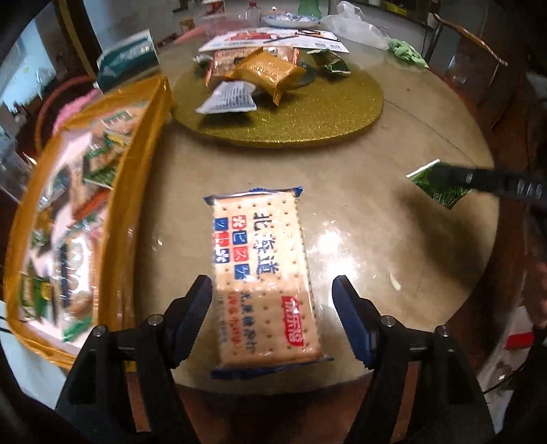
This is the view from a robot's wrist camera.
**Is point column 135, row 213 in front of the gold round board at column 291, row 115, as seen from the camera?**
yes

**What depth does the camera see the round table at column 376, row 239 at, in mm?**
171 millimetres

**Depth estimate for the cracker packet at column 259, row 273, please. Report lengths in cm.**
11.2 centimetres

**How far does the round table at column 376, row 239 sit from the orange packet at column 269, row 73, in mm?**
204 millimetres

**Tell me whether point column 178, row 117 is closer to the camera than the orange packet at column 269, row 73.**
no

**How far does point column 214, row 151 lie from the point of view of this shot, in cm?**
21.7 centimetres

